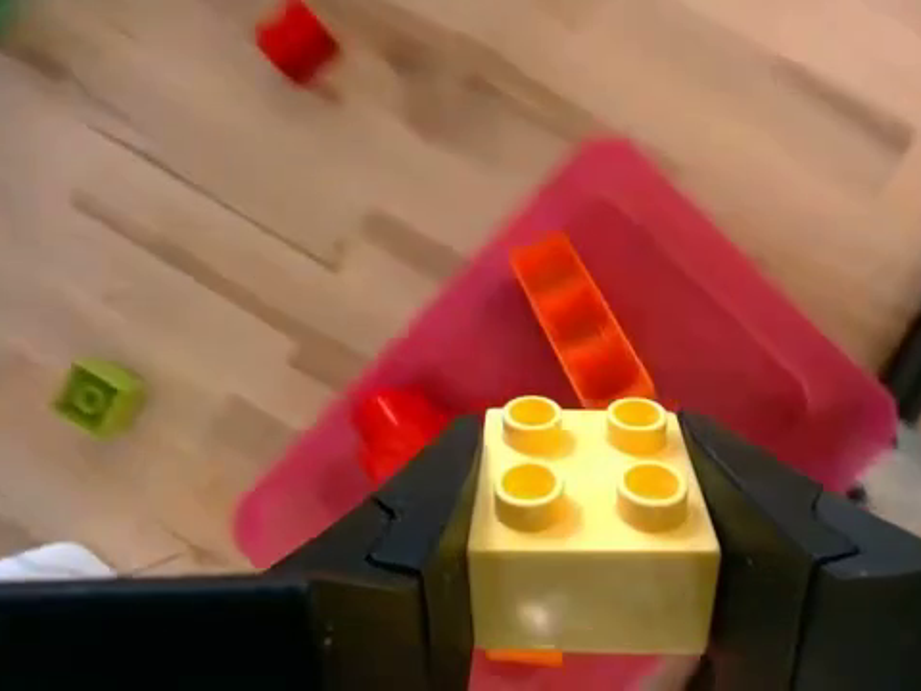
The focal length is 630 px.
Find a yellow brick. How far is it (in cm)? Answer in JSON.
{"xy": [593, 546], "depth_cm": 7.8}
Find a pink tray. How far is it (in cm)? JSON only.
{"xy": [743, 363], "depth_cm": 33.2}
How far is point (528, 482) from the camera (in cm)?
8.4
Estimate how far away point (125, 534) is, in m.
0.35
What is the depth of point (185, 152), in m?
0.34
